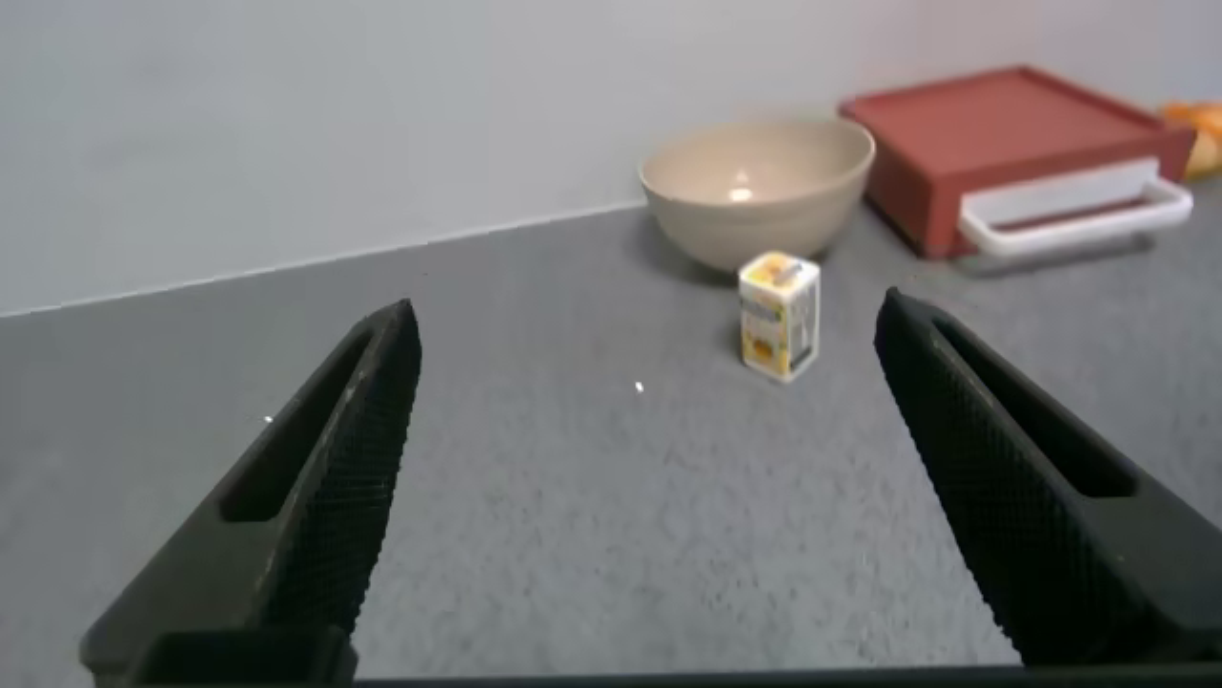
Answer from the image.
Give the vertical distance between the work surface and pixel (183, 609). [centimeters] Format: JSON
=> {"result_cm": 25.4}
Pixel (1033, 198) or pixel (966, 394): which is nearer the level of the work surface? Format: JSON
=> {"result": "pixel (1033, 198)"}
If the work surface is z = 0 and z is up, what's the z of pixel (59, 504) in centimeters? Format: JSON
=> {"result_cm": 0.0}
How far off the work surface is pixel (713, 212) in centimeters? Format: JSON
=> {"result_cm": 9.0}
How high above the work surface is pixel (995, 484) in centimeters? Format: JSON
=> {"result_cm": 23.0}
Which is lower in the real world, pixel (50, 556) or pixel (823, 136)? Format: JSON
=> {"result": "pixel (50, 556)"}
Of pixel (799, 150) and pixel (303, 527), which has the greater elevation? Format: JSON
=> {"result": "pixel (303, 527)"}
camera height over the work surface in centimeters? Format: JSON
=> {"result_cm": 30.4}
